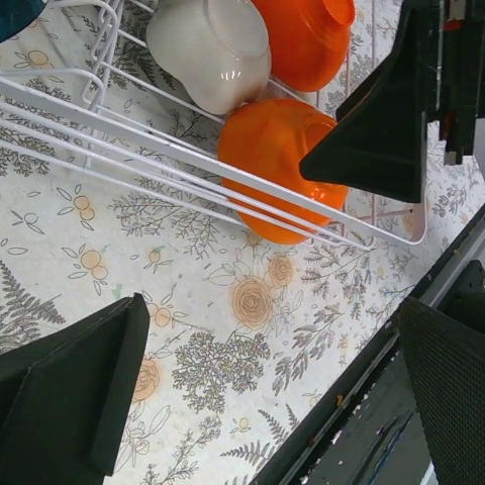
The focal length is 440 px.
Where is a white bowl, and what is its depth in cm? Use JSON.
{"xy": [206, 34], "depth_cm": 28.5}
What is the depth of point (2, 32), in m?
0.178
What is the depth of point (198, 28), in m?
0.284
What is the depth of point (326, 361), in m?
0.389
